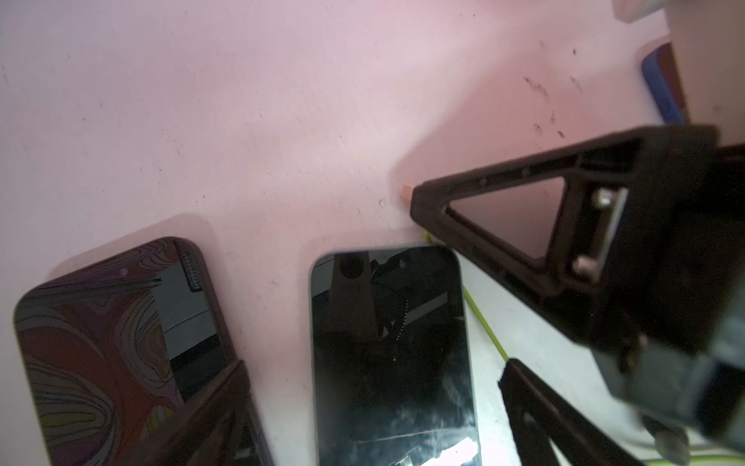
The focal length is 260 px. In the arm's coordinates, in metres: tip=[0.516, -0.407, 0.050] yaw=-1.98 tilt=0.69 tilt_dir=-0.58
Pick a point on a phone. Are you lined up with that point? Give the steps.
Phone: at (390, 355)
Spot straight below the gripper: (366, 358)
Gap right in the picture ≈ 0.011 m
Gap up in the picture ≈ 0.002 m
Picture right, in the arm's axes = (cos(yaw), sin(yaw)) = (cos(-1.98), sin(-1.98)) = (-0.398, -0.917)
Picture up, in the arm's axes = (-sin(yaw), cos(yaw)) = (0.917, -0.398)
Move = gap right · picture right + gap up · picture up = 0.011 · (-0.398, -0.917) + 0.002 · (0.917, -0.398) = (-0.003, -0.011) m
Goal = tip + move = (0.516, -0.407) + (-0.003, -0.011) = (0.513, -0.418) m
Distance to move = √((-0.003)² + (-0.011)²) = 0.011 m
Lined up (within 0.02 m)? 0.011 < 0.02, so yes
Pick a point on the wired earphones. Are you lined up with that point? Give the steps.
Wired earphones: at (486, 322)
Spot straight below the gripper: (366, 358)
Gap right in the picture ≈ 0.060 m
Gap up in the picture ≈ 0.014 m
Picture right, in the arm's axes = (cos(yaw), sin(yaw)) = (cos(-1.98), sin(-1.98)) = (-0.398, -0.917)
Picture up, in the arm's axes = (-sin(yaw), cos(yaw)) = (0.917, -0.398)
Move = gap right · picture right + gap up · picture up = 0.060 · (-0.398, -0.917) + 0.014 · (0.917, -0.398) = (-0.011, -0.061) m
Goal = tip + move = (0.516, -0.407) + (-0.011, -0.061) = (0.505, -0.468) m
Distance to move = √((-0.011)² + (-0.061)²) = 0.062 m
Lined up (within 0.02 m)? 0.062 ≥ 0.02, so no
